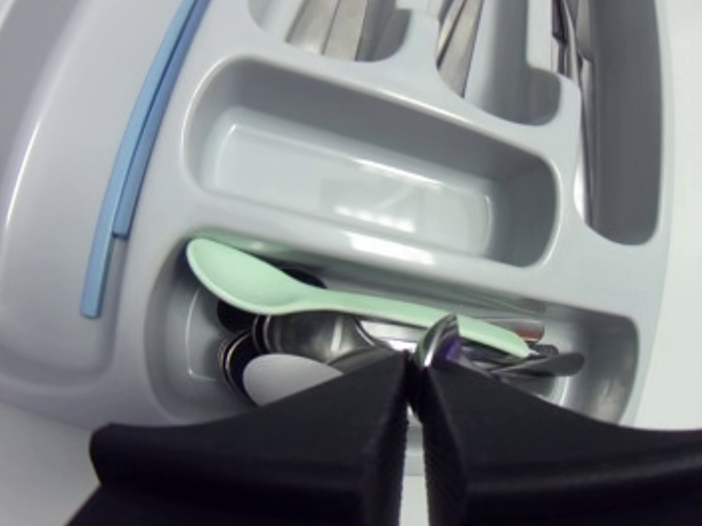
**Question:** Work out how far the mint-green plastic spoon near <250, 277> is from the camera's viewpoint. Tell me briefly.
**Answer:** Maybe 12.8 centimeters.

**Question:** How far from the point at <635, 24> is the mint-green plastic spoon near <250, 277>? Tell me briefly.
**Answer:** Around 23.5 centimeters, point to point.

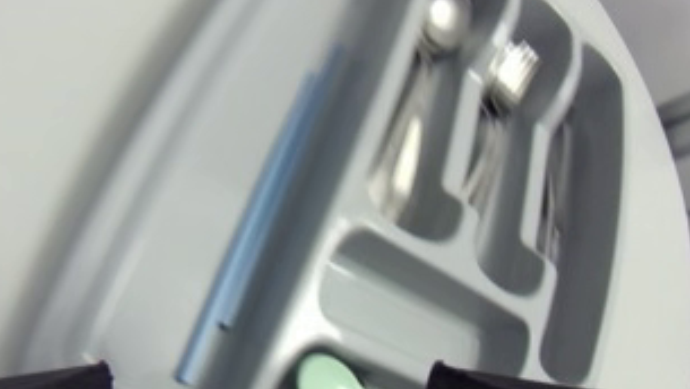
**Question:** Work out how far the fork near <512, 80> is from the camera's viewpoint. Tell me briefly.
**Answer:** Maybe 35.6 centimeters.

**Question:** How far from the fork near <512, 80> is the point at <66, 290>? Tell me briefly.
**Answer:** Around 31.7 centimeters, point to point.

